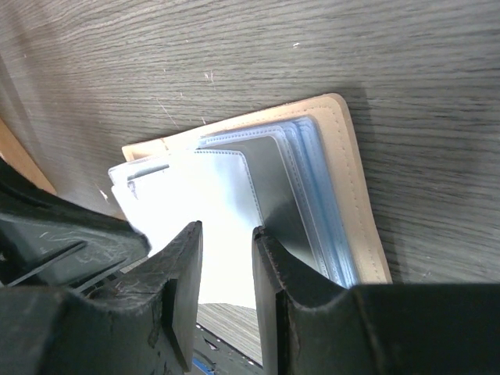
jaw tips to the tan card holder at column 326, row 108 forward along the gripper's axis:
0.01 m
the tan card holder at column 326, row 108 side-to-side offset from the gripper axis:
right by 0.03 m
